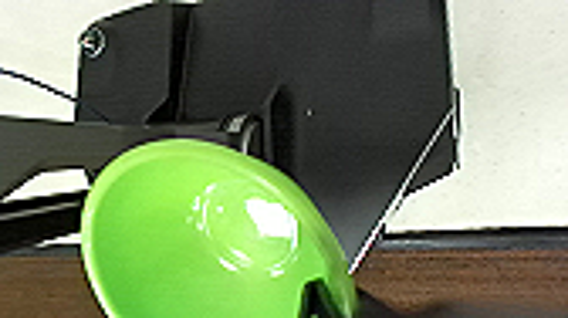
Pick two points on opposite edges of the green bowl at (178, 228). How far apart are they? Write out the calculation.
True size ~ 11.4 cm
Edge pixels: (82, 228), (329, 228)
Apparent size = 329 - 82 = 247 px
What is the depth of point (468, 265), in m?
0.646
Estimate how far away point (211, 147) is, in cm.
13.5
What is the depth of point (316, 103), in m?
0.417
